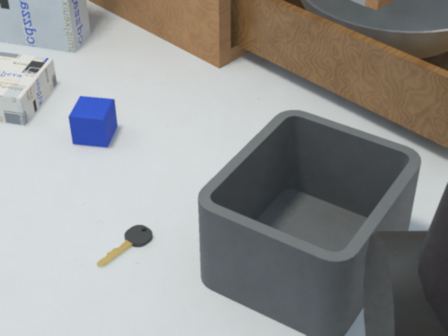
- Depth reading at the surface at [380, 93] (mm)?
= 667
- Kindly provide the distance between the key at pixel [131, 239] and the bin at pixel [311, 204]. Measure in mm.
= 138
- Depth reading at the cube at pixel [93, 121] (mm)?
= 654
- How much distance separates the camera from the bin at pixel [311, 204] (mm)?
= 609
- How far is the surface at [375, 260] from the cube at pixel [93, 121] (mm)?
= 336
